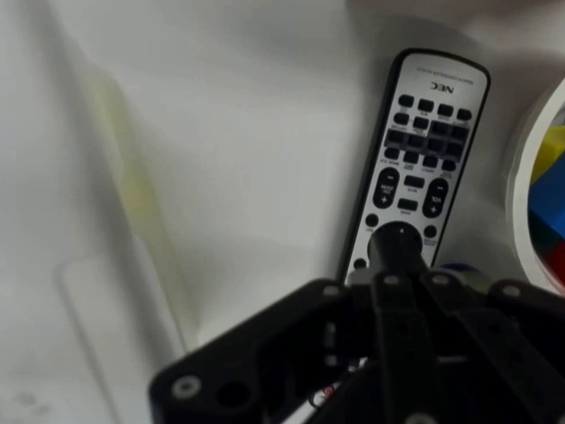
- the spot at pixel <479, 245> distance from viewpoint: 10.0 inches
- range the long remote @ <415, 176> to the spot at pixel <479, 245>: 2.9 inches
- camera range to the spot at pixel <110, 142>: 8.8 inches
- the spot at pixel <192, 320> distance from viewpoint: 10.1 inches
- camera range to the long remote @ <415, 176>: 8.6 inches
- distance camera to the spot at pixel <530, 79>: 9.0 inches
